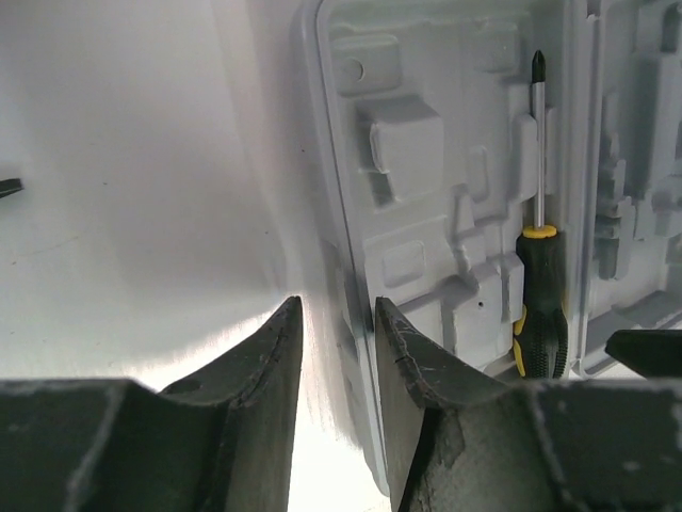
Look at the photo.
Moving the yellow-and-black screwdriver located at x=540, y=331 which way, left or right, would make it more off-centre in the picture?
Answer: right
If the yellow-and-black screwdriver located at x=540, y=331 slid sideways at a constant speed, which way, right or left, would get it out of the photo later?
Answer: left
